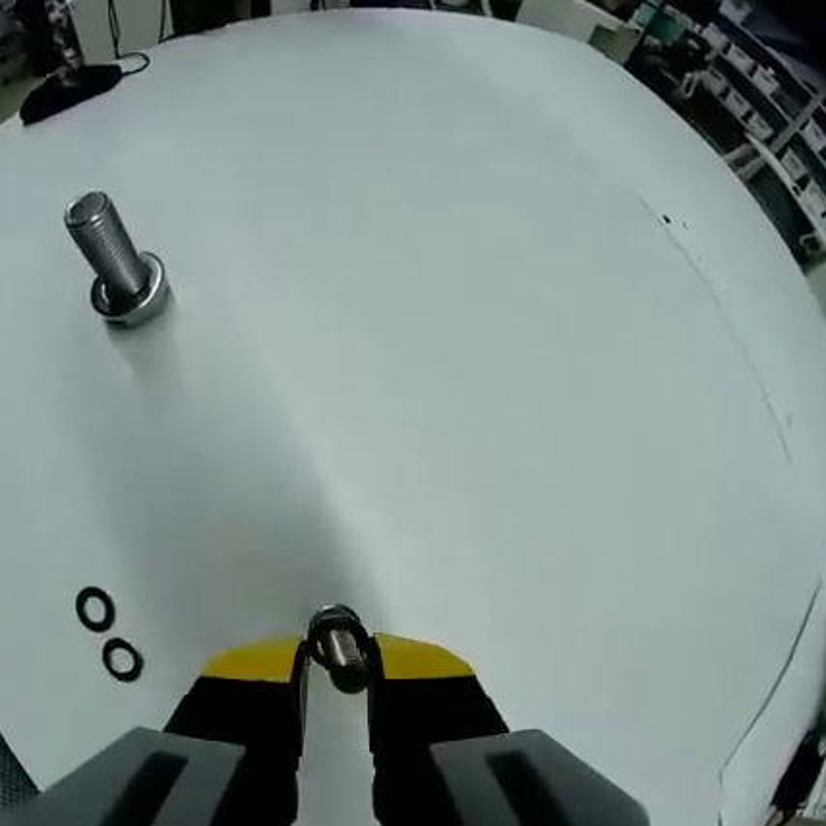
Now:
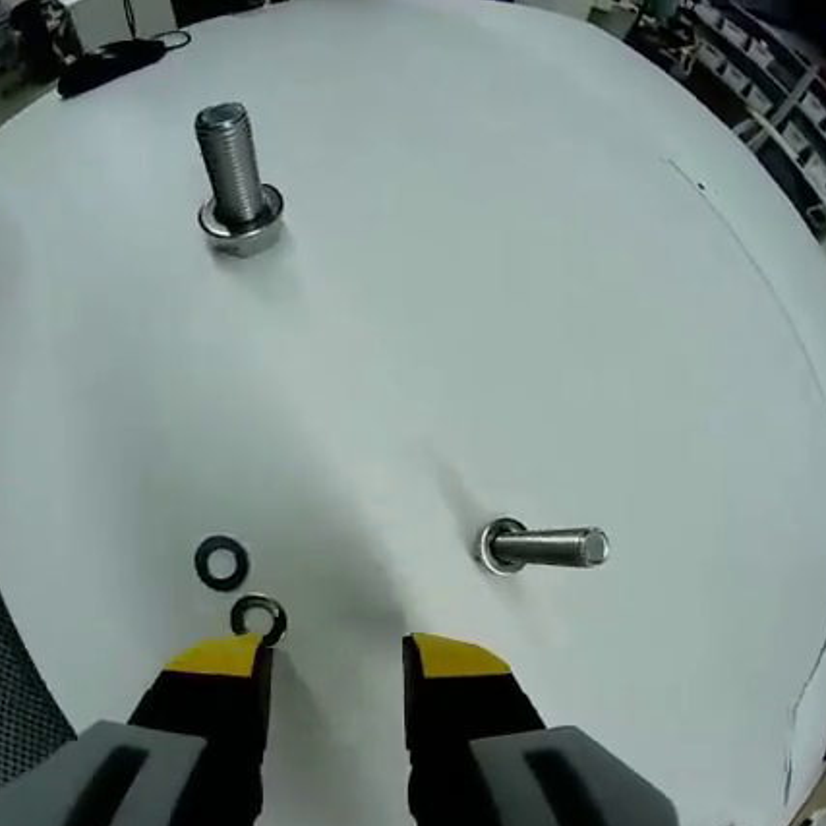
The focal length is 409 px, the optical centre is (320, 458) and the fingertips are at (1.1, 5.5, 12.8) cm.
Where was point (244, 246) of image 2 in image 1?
[129, 319]
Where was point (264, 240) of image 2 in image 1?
[147, 313]
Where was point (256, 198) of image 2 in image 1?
[139, 272]
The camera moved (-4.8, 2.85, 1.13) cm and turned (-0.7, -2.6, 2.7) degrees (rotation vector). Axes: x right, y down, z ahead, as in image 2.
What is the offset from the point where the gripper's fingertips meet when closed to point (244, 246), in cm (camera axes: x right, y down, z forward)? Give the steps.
Match in image 1: (129, 319)
Lens distortion: too large to triangulate
Depth by eye: about 15.5 cm
Right of the camera: about -3.2 cm
Down from the camera: about -9.0 cm
From the fingertips = (right, down, depth) - fingertips = (-3.2, -9.0, 15.5) - (1.1, 5.5, 12.8) = (-4.3, -14.5, 2.7) cm
Would the fingertips close on that exact spot? no
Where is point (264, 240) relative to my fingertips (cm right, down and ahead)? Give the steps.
Match in image 1: (147, 313)
Lens distortion: too large to triangulate
Depth by eye: about 15.5 cm
Right of the camera: about -2.4 cm
Down from the camera: about -9.3 cm
From the fingertips = (right, down, depth) - fingertips = (-2.4, -9.3, 15.5) - (1.1, 5.5, 12.8) = (-3.5, -14.8, 2.7) cm
Would the fingertips close on that exact spot? no
